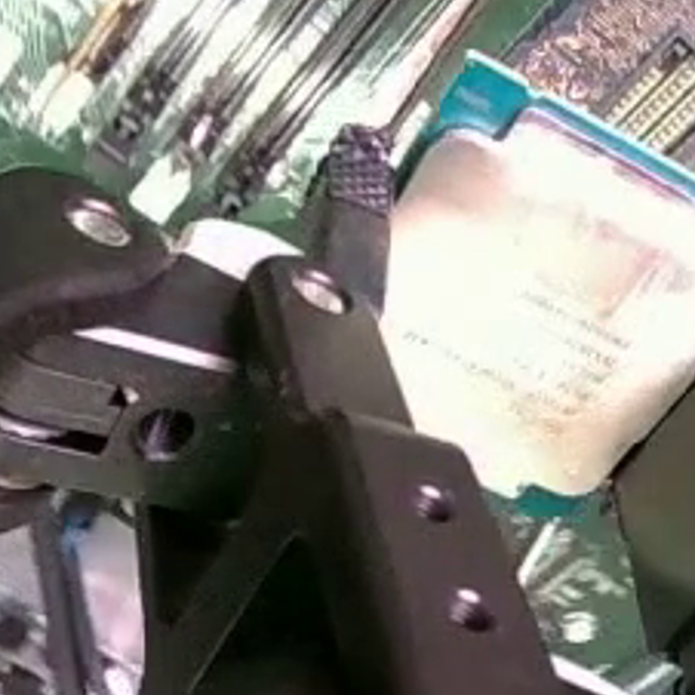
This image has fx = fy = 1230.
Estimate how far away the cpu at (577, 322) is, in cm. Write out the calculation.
Physical size ~ 4.2 cm
Edges: (391, 215), (684, 384)
Size in the image = sqrt((684 - 391)**2 + (384 - 215)**2) = 338 px
Distance = focal length * physical size / size in the image = 1230 * 4.2 / 338 = 15.3 cm
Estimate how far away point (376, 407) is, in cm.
9.9
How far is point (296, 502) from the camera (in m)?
0.090
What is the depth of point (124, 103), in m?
0.204
